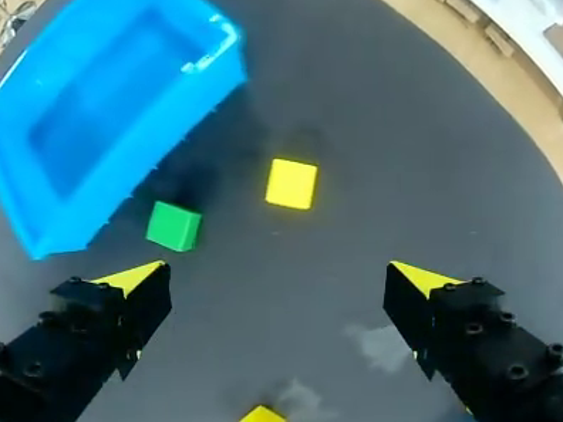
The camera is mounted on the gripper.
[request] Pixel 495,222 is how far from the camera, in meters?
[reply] 0.23
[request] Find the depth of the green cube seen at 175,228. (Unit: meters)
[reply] 0.21
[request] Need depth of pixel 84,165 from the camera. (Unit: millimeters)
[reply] 236
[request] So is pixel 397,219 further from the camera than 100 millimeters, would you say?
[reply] yes
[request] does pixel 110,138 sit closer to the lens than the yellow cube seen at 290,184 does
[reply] no
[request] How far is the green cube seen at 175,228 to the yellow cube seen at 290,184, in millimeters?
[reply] 89
